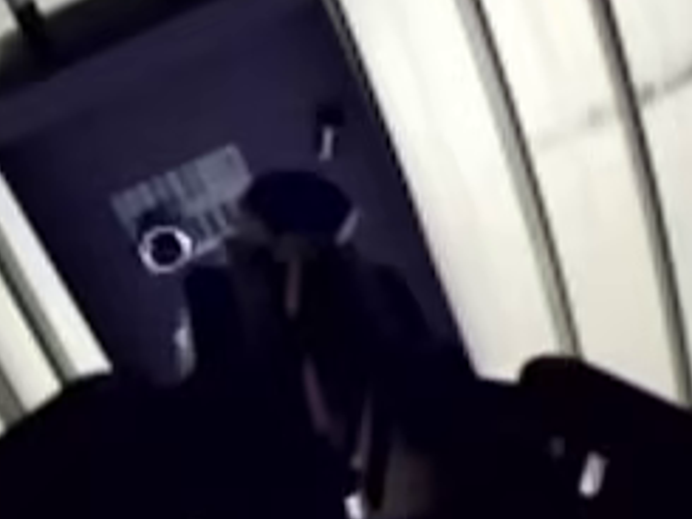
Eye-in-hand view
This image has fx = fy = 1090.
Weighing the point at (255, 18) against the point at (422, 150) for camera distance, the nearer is the point at (255, 18).
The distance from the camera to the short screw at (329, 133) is 391 mm.
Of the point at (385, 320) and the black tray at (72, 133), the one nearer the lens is the point at (385, 320).
